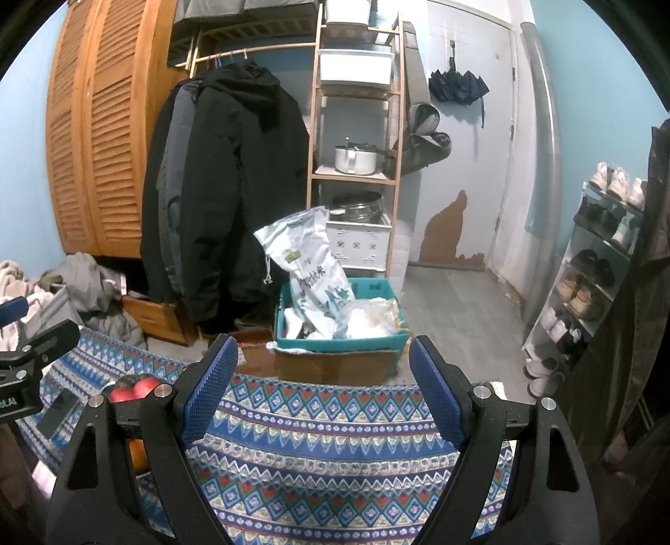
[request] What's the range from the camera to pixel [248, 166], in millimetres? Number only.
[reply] 643
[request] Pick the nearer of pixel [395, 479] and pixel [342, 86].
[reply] pixel [395, 479]
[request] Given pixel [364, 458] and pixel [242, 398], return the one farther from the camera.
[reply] pixel [242, 398]
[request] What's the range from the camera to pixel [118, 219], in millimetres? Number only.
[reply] 725
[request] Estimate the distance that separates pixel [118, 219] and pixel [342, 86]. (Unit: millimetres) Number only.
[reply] 930
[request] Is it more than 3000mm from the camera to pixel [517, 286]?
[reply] Nope.
